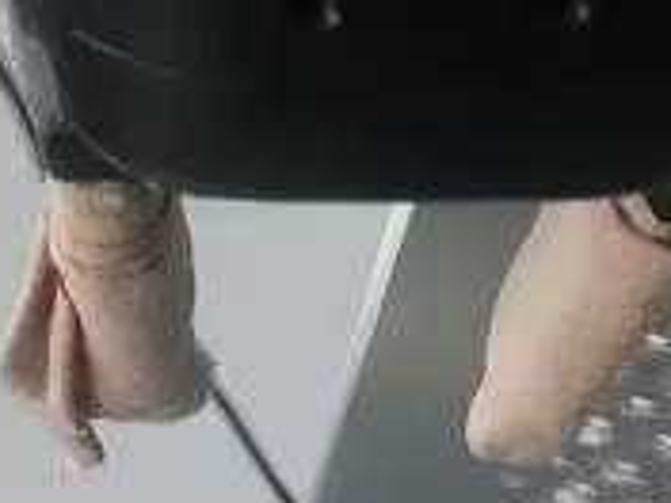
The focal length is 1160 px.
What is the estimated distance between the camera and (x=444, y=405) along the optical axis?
0.346 m

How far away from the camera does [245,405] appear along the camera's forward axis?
1.166ft

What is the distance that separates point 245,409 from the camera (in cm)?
35.5

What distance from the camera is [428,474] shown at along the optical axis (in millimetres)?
339

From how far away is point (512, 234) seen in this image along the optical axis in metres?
0.364

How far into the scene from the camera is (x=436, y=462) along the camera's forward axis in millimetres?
340

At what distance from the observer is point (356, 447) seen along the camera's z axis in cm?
34.4

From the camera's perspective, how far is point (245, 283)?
1.205ft

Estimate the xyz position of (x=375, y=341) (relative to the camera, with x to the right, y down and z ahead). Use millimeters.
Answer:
(12, 28, 355)

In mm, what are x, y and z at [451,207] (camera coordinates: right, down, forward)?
(37, -14, 369)

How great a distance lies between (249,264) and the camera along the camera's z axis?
0.369m
